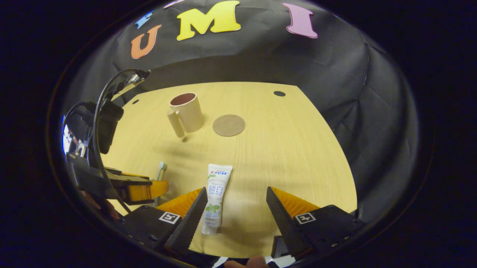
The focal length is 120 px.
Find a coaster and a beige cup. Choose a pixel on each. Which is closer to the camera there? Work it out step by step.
Coaster: pixel (229, 124), depth ~ 34.2 cm
Beige cup: pixel (184, 114), depth ~ 27.5 cm
Depths: 27.5 < 34.2
Answer: beige cup
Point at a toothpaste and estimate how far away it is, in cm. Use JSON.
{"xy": [219, 171], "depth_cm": 22.1}
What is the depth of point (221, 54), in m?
0.463
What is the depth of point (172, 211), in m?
0.077
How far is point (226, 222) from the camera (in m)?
0.164
